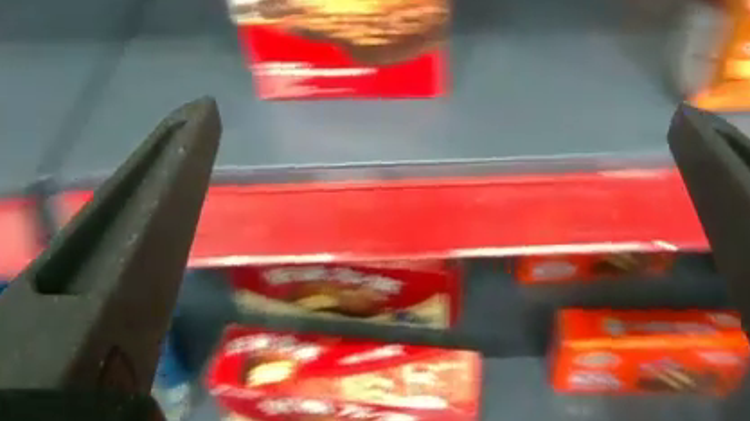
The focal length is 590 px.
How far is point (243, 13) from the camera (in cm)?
30.7
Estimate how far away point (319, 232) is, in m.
0.316
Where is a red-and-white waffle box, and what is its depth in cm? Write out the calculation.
Position in the image: (383, 292)
Opposite edges: (234, 294), (459, 294)
Size in pixels = 459 - 234 = 225 px
True size ~ 27.1 cm
Distance from the camera = focal length * true size / size in pixels = 590 * 27.1 / 225 = 71.1 cm
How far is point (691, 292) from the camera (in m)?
0.700
